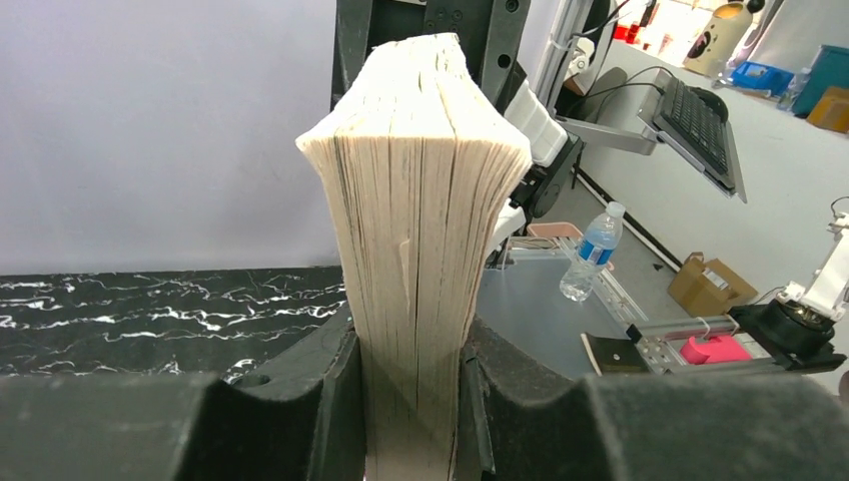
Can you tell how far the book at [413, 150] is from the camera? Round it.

8cm

